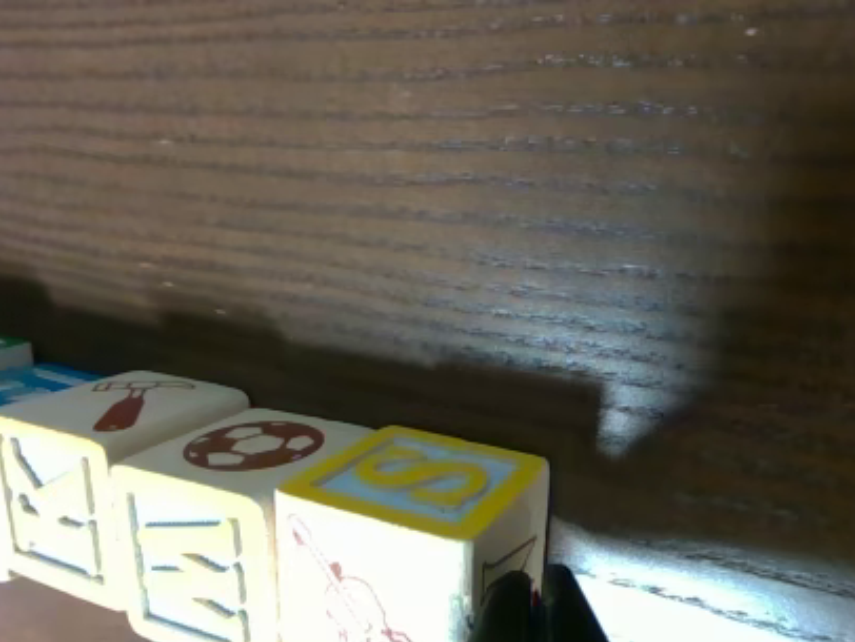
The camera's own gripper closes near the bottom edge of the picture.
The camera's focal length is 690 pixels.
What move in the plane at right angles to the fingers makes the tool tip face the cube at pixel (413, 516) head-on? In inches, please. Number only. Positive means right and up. [-0.5, 0.8]
